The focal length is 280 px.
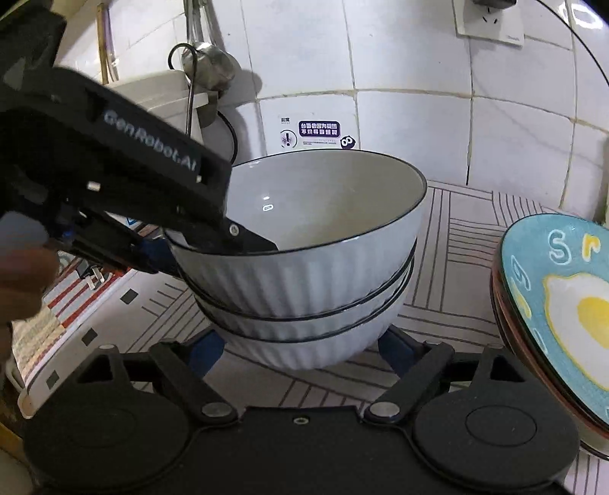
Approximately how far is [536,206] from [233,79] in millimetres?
474

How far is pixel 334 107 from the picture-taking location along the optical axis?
343 mm

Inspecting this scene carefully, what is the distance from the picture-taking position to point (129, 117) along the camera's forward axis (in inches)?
2.30

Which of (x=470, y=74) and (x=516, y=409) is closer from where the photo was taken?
(x=516, y=409)

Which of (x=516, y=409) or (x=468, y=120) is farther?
(x=468, y=120)

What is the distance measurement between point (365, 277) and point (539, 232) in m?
0.184

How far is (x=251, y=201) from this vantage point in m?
0.157

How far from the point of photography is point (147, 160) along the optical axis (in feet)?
0.215

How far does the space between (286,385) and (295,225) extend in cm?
9.2

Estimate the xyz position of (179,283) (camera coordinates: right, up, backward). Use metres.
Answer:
(-0.110, -0.017, -0.241)

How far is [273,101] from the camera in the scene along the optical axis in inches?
14.62

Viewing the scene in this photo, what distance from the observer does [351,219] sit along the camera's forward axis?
15.2cm

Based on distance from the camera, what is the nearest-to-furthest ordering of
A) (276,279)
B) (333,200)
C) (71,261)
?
(276,279), (333,200), (71,261)

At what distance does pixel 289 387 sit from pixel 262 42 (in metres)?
0.428

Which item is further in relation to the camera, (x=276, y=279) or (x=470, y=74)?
(x=470, y=74)

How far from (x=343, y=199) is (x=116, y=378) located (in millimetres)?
136

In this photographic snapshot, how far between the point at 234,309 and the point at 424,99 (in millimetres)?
340

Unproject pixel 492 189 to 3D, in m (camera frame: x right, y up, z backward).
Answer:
(0.258, 0.101, -0.306)

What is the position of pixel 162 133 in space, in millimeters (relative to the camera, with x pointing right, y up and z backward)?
(-39, 38, -67)

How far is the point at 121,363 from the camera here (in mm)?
69

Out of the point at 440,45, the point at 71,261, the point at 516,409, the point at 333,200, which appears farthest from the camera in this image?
the point at 71,261

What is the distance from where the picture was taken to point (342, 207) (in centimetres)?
15.4

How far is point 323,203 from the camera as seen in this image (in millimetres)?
158
